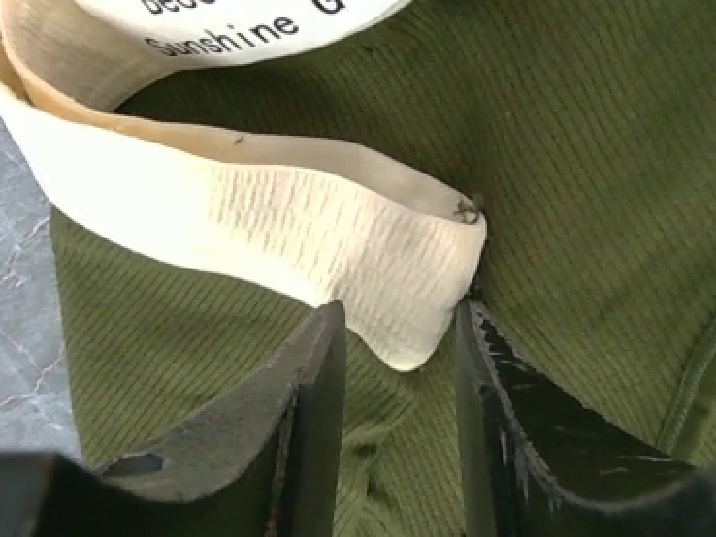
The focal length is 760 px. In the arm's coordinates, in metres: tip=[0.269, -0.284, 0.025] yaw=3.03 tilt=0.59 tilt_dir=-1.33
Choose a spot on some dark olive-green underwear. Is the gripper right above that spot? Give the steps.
Dark olive-green underwear: pixel (713, 70)
Going straight down, the gripper lands at: (398, 322)
Error right in the image ≈ 0.054 m
Error up in the image ≈ 0.049 m
Image right, in the arm's axes = (cos(yaw), sin(yaw)) = (cos(3.03), sin(3.03)) = (-0.994, 0.111)
Image up, in the arm's axes = (-sin(yaw), cos(yaw)) = (-0.111, -0.994)
Move = error right × image right + error up × image up = 0.054 × (-0.994, 0.111) + 0.049 × (-0.111, -0.994) = (-0.059, -0.043) m
Goal = tip + move = (0.269, -0.284) + (-0.059, -0.043) = (0.210, -0.327) m
Distance to move = √((-0.059)² + (-0.043)²) = 0.073 m
Lined up (within 0.02 m)? 0.073 ≥ 0.02, so no
